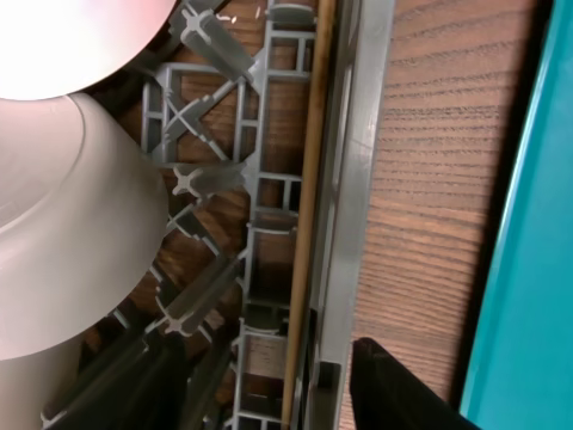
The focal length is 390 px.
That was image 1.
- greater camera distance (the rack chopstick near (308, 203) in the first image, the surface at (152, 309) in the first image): the surface at (152, 309) in the first image
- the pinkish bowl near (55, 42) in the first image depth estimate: 135 mm
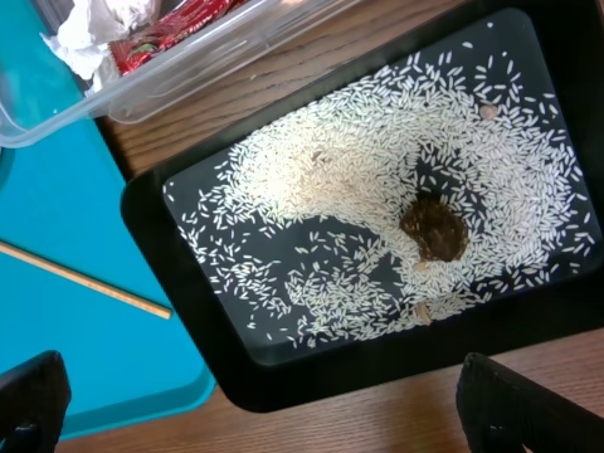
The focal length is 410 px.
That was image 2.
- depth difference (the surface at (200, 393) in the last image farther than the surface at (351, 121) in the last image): 76 mm
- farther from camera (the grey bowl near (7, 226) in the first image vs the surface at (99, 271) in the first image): the surface at (99, 271) in the first image
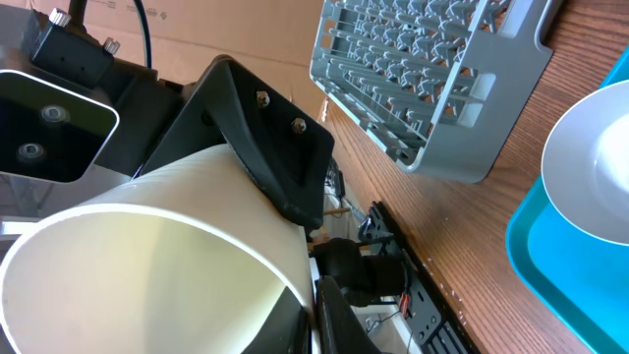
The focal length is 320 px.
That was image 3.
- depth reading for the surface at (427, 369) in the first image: 232 mm
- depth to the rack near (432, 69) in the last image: 467 mm
